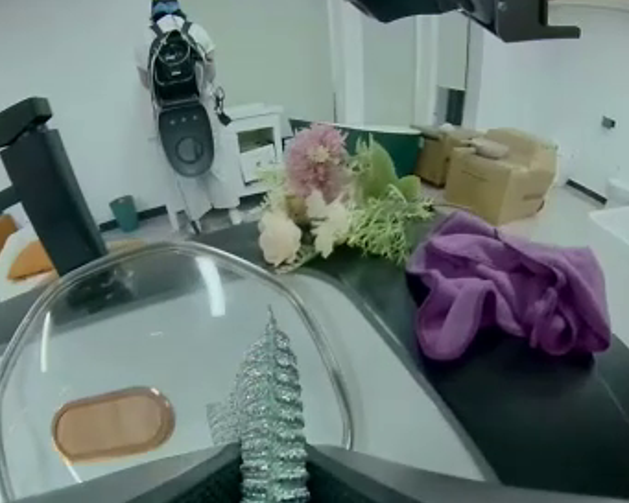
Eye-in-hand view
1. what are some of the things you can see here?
a clear glass lid, flowers, a purple cloth, cardboard boxes, a person with a backpack
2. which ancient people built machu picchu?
machu picchu was built by the inca.
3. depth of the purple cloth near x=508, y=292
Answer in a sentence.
Looking through the camera, the purple cloth near x=508, y=292 is about 18.1 centimeters away.
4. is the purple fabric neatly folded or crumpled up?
it's crumpled up in a loose heap.
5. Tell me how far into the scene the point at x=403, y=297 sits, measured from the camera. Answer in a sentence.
The camera sees the point at x=403, y=297 at a depth of 21.0 centimeters.
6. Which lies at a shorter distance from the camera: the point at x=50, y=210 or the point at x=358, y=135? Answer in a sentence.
Looking at the point at x=50, y=210 and the point at x=358, y=135, what sits nearer the lens is the point at x=50, y=210.
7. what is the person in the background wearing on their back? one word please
backpack
